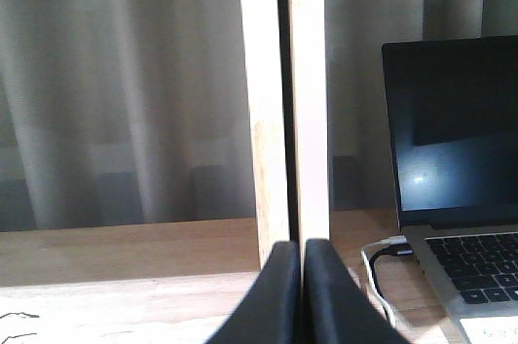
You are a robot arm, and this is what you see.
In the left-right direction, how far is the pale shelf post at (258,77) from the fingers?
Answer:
1.9 cm left
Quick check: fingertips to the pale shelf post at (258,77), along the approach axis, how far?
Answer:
14.4 cm
